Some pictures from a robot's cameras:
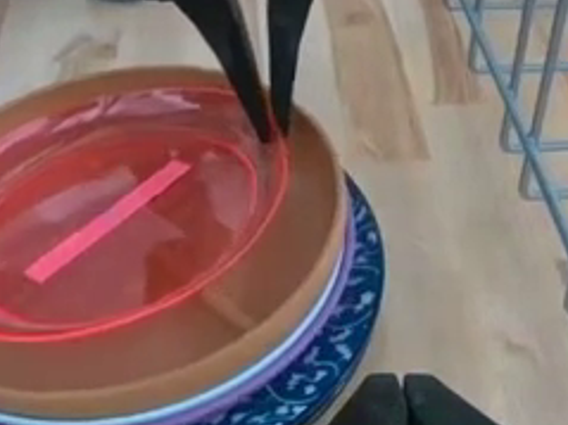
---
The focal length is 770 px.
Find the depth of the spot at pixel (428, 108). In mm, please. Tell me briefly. It's 457 mm away.
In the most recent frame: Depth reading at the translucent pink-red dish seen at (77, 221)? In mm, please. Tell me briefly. About 330 mm from the camera.
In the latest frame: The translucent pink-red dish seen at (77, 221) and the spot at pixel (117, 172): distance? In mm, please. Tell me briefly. ~31 mm
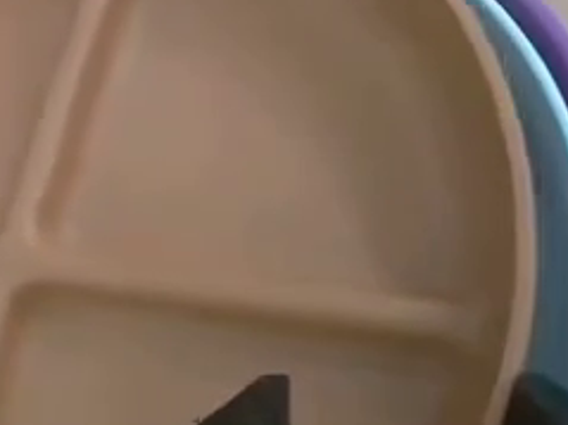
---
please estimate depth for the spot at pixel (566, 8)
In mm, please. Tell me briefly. 194 mm.
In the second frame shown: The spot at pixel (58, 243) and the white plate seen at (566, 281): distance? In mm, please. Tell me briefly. I'd say 96 mm.
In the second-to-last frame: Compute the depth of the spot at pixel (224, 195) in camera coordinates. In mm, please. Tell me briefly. It's 327 mm away.
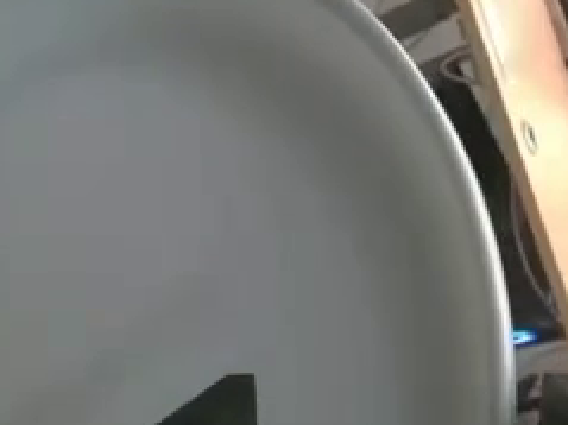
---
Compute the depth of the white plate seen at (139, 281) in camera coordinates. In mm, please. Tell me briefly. I'd estimate 157 mm.
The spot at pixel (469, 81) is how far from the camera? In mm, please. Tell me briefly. Maybe 1979 mm.
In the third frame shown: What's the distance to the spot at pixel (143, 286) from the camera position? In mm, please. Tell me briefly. Its depth is about 156 mm.
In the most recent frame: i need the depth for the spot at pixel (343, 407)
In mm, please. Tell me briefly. 135 mm from the camera.
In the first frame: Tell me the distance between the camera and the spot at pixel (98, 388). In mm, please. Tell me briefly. It's roughly 258 mm from the lens.
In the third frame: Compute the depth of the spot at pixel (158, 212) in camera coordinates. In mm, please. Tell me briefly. It's roughly 157 mm from the lens.
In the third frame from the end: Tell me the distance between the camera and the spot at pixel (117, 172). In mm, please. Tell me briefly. Roughly 348 mm.
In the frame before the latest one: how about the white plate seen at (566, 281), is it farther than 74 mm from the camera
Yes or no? yes
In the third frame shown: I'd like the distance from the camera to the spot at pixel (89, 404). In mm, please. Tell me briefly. Its depth is about 156 mm.
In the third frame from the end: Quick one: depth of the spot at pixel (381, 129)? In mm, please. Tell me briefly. Around 443 mm.
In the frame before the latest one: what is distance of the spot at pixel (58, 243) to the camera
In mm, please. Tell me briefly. Maybe 156 mm.
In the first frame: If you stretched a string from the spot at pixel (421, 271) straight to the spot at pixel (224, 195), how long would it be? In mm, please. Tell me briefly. The distance is about 102 mm.
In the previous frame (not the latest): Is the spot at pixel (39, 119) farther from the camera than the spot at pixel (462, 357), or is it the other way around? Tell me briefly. The spot at pixel (39, 119) is further.
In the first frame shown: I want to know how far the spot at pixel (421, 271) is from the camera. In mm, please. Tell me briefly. Looks like 363 mm.
